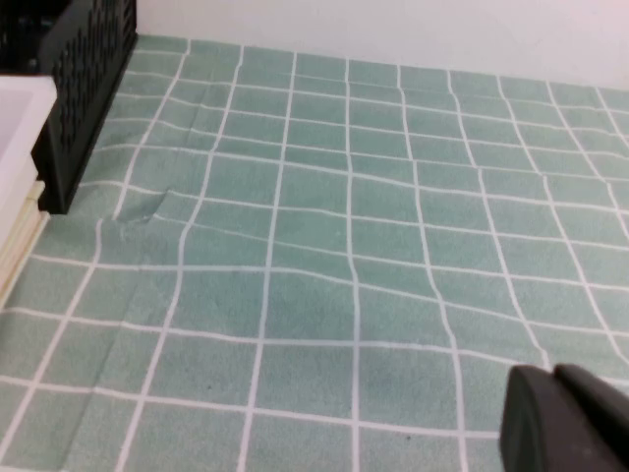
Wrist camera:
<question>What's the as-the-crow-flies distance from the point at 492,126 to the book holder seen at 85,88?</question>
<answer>Around 10.8 inches.</answer>
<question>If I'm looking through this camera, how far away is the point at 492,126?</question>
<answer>Around 16.8 inches.</answer>
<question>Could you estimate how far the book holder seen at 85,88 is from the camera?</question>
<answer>Around 13.2 inches.</answer>
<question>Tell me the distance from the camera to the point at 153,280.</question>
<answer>Around 10.9 inches.</answer>
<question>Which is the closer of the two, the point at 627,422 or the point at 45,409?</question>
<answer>The point at 627,422.</answer>
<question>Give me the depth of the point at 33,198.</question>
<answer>Around 10.4 inches.</answer>
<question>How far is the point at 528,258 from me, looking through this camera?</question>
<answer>Around 12.8 inches.</answer>
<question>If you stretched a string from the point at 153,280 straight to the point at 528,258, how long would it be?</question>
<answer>Around 7.8 inches.</answer>
